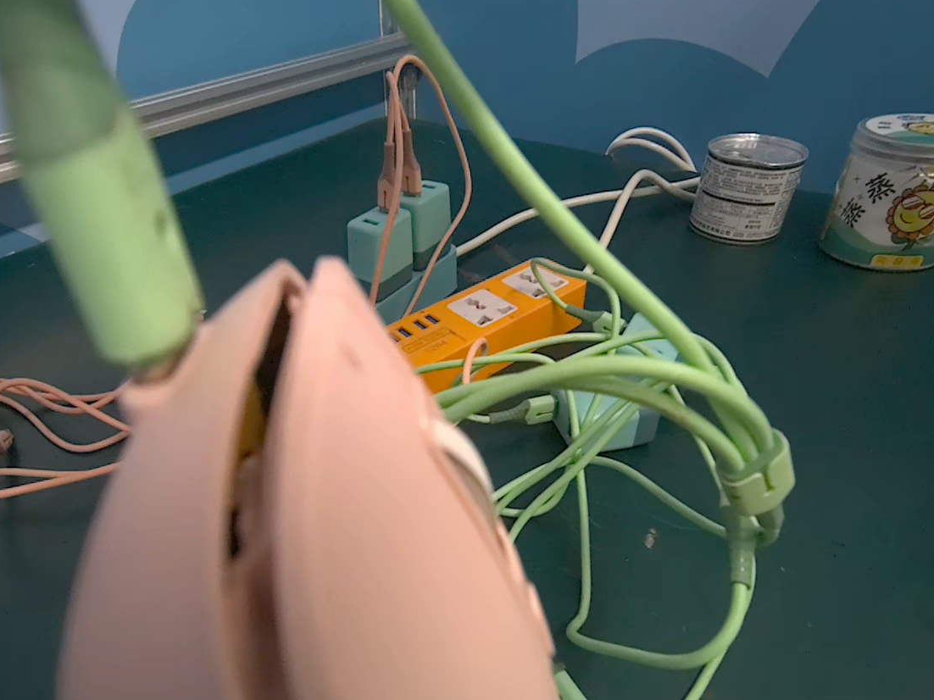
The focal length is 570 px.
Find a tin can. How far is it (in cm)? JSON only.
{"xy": [753, 163], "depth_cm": 43.3}
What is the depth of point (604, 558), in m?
0.25
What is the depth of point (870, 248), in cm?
41.7
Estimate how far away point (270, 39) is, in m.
0.65
